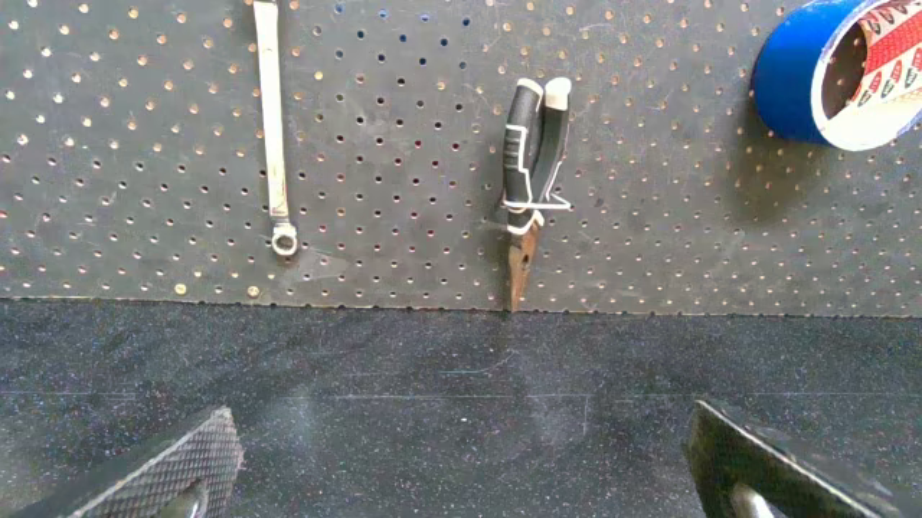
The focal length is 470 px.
Question: Tell me whether the jaws would still fall short of the wrench at <270, 121> once pushed 600 millimeters along their axis. Reply YES or NO.
Answer: NO

Question: To aim straight at the wrench at <270, 121>, how far up or down in the end effector's frame should the gripper travel?
Answer: up by 21 millimeters

Question: The gripper must shift which way to line up with the wrench at <270, 121>, left or right?
Answer: left

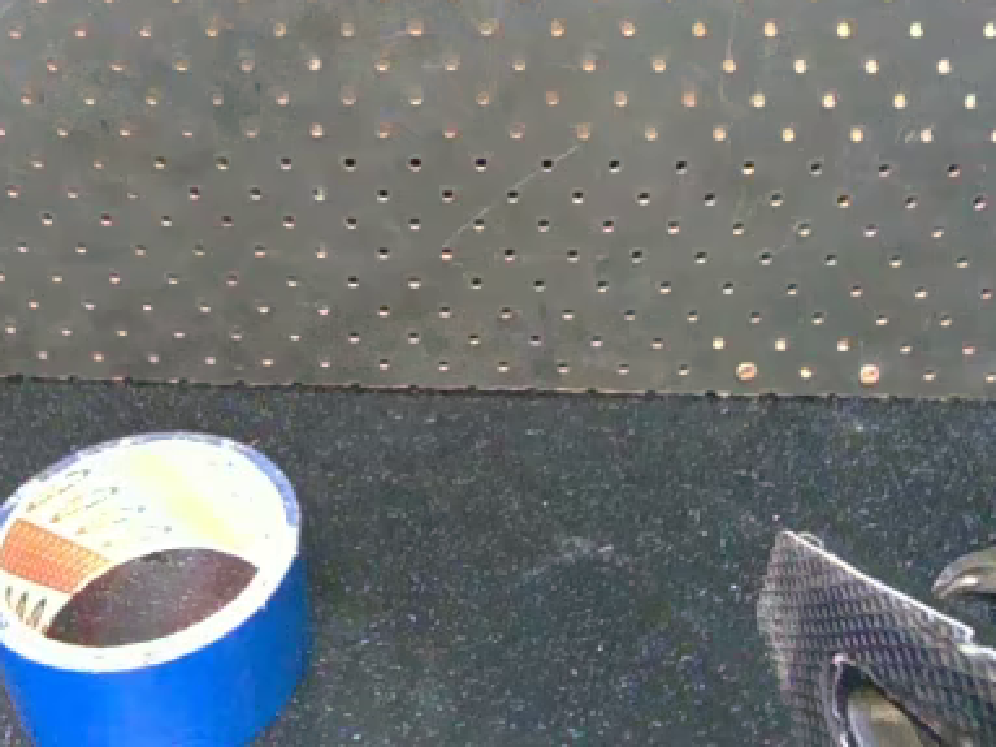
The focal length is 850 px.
Question: Tell me whether the jaws would still fall short of the tape roll at <152, 589> once pushed 90 millimeters along their axis. Reply YES or NO.
Answer: YES

Question: To aim straight at the tape roll at <152, 589>, how far up or down in the end effector's frame should the gripper travel?
Answer: down by 153 millimeters

Question: The gripper must shift which way to line up with the tape roll at <152, 589>, left or right?
Answer: left

